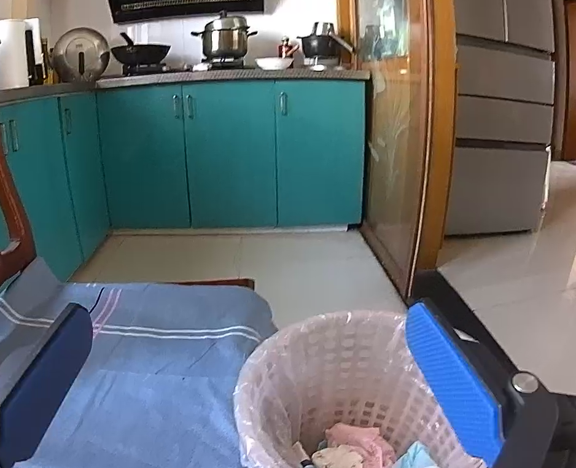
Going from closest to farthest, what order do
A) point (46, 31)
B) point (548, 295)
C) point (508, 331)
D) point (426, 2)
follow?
point (426, 2)
point (508, 331)
point (548, 295)
point (46, 31)

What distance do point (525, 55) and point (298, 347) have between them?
6.167 feet

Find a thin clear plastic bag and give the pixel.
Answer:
[257, 419]

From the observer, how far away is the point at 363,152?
178.4 cm

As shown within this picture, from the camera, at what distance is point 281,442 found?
0.349m

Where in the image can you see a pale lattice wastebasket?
(355, 438)

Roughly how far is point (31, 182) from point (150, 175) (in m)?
0.712

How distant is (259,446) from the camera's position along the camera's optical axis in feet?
0.912

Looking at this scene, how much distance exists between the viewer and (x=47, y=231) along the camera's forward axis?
1.164m

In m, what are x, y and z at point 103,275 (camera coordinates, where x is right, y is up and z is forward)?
(-0.776, -0.190, 1.464)

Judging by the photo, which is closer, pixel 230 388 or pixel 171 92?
pixel 230 388

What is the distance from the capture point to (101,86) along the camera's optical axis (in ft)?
4.978

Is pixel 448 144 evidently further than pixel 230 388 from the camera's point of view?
Yes

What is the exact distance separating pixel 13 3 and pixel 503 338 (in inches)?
107.45

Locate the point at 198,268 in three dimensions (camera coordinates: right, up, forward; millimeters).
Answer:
(-380, -151, 1576)

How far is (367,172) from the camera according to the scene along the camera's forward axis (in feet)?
5.988

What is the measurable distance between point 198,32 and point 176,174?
763 mm

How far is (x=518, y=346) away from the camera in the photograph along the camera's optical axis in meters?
1.070

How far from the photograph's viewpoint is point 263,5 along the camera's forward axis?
187.2 cm
